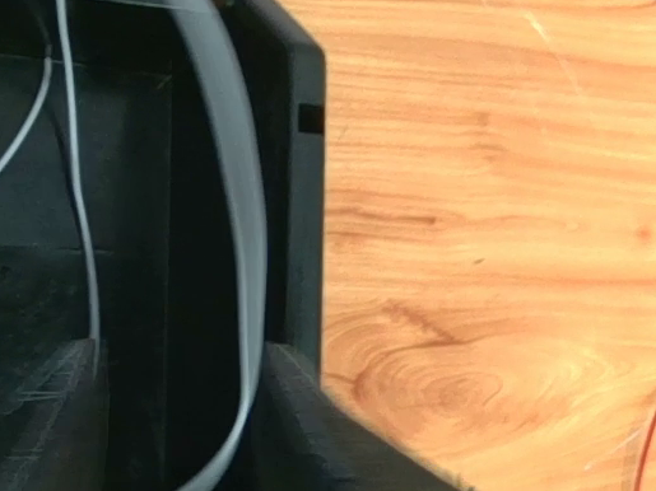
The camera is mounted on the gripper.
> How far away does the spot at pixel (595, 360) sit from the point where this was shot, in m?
Roughly 0.343 metres from the viewpoint.
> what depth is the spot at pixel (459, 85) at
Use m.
0.314 metres, roughly.
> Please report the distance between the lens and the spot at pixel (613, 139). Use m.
Around 0.351 metres.
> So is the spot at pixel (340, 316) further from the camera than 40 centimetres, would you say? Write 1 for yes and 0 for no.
0
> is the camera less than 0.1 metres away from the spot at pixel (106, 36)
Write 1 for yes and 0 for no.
0
